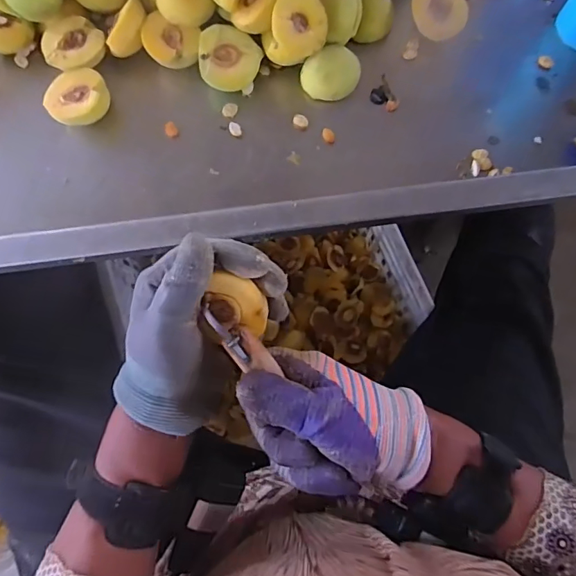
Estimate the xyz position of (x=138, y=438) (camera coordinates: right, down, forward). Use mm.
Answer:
(-95, 95, 318)

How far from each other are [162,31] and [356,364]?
1.482 ft

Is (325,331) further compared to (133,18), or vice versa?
(325,331)

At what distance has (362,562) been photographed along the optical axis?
0.30m

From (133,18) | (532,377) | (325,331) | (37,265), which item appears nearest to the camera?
(37,265)

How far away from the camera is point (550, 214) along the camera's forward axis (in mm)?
671

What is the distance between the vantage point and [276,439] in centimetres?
31.6

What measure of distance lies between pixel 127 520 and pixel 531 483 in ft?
0.85

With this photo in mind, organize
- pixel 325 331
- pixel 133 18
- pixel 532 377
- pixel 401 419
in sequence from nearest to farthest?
pixel 401 419 → pixel 133 18 → pixel 532 377 → pixel 325 331

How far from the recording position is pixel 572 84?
0.52m

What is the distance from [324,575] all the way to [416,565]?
0.05m

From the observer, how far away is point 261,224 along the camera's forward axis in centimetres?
39.9

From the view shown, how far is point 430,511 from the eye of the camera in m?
0.33

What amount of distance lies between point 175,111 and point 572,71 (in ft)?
1.43

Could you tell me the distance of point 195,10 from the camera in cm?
45.2

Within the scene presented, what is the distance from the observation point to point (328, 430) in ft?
0.94

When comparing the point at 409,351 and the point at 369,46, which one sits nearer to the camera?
the point at 369,46

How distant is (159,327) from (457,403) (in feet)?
1.51

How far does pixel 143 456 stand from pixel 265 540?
4.28 inches

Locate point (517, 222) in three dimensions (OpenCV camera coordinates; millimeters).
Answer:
(304, -88, 616)

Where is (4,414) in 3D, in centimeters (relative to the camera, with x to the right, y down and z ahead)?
(-24.3, 10.6, 42.8)

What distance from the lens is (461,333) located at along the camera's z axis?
2.057ft

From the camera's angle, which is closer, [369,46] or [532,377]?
[369,46]
